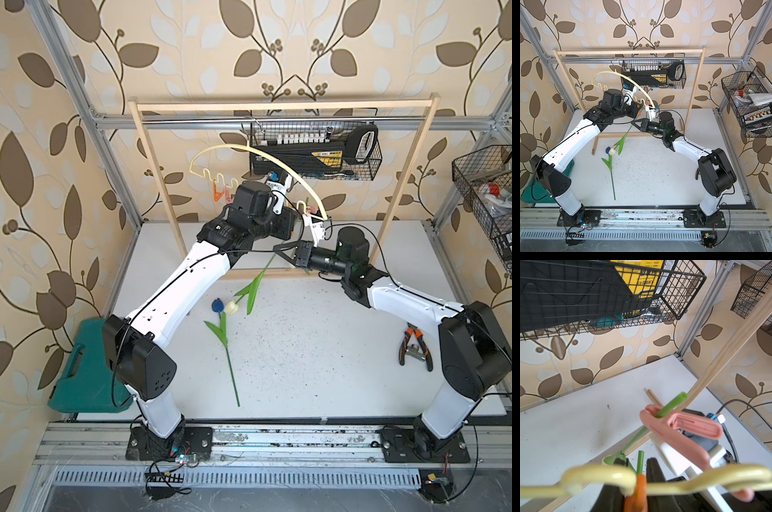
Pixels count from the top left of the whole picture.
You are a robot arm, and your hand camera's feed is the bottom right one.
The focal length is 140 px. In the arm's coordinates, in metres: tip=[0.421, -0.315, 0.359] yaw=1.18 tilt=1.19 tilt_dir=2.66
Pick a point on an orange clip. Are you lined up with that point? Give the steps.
Orange clip: pixel (637, 491)
Where the gripper would land, going straight down: (607, 501)
Gap right in the image ~ -0.004 m
Gap up in the image ~ -0.016 m, ignoring height (the point only appears above the landing spot because of the viewpoint)
Image right, in the arm's axes = (cos(yaw), sin(yaw)) = (cos(1.18), sin(1.18)) = (0.381, 0.925)
Image up, in the arm's axes = (-sin(yaw), cos(yaw)) = (-0.925, 0.381)
Move = gap right * image right + gap up * image up = -0.004 * (0.381, 0.925) + (-0.016) * (-0.925, 0.381) = (0.013, -0.010) m
Goal = tip + move = (0.421, -0.315) + (0.013, -0.010) = (0.434, -0.325) m
Length of the move = sqrt(0.013**2 + (-0.010)**2) = 0.016 m
Lined up (within 0.02 m)? 0.016 < 0.02, so yes
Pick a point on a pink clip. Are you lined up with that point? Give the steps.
Pink clip: pixel (681, 428)
Where the gripper would land, going straight down: (607, 501)
Gap right in the image ~ 0.042 m
Gap up in the image ~ 0.030 m
Image right, in the arm's axes = (cos(yaw), sin(yaw)) = (cos(1.18), sin(1.18)) = (0.381, 0.925)
Image up, in the arm's axes = (-sin(yaw), cos(yaw)) = (-0.925, 0.381)
Move = gap right * image right + gap up * image up = 0.042 * (0.381, 0.925) + 0.030 * (-0.925, 0.381) = (-0.012, 0.050) m
Goal = tip + move = (0.421, -0.315) + (-0.012, 0.050) = (0.409, -0.265) m
Length of the move = sqrt((-0.012)**2 + 0.050**2) = 0.051 m
Lined up (within 0.02 m)? 0.051 >= 0.02, so no
